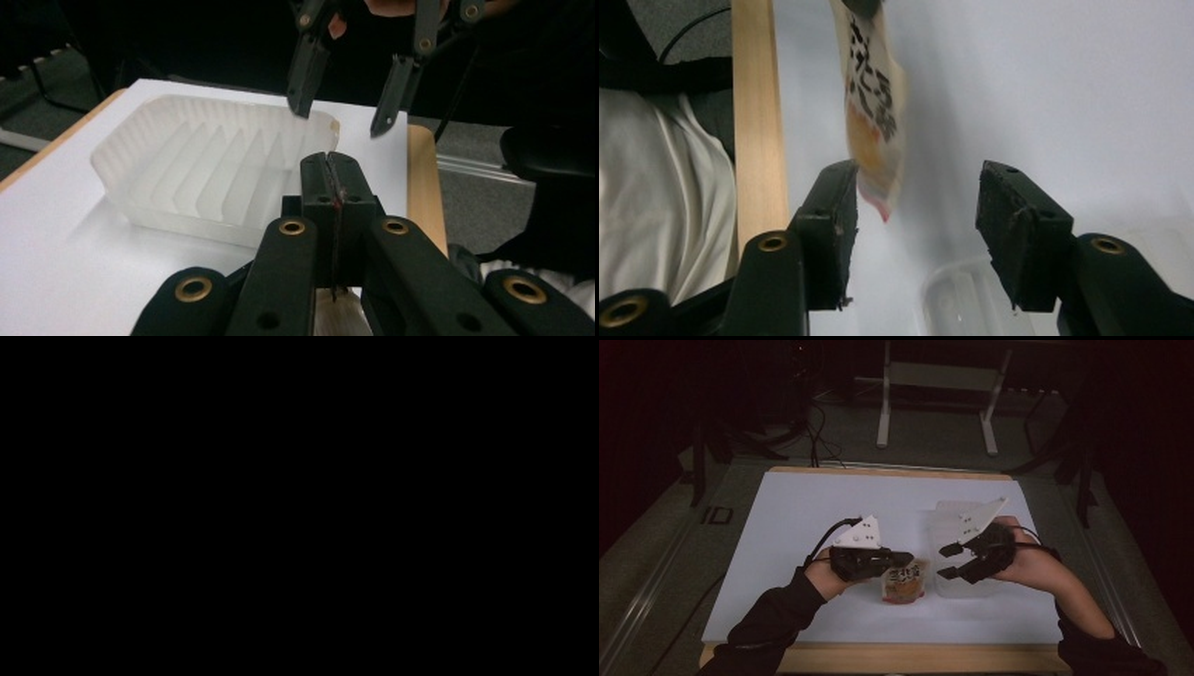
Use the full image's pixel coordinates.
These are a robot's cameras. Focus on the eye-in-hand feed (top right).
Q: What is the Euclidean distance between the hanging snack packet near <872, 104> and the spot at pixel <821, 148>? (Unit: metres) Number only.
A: 0.184
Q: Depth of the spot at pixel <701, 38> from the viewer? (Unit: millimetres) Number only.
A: 1096
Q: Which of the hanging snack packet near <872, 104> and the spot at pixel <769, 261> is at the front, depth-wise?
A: spot at pixel <769, 261>
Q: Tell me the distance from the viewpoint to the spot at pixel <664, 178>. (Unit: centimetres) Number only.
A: 30.8
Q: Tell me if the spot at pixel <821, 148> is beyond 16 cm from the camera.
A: Yes.
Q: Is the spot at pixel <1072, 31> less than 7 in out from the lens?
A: No.
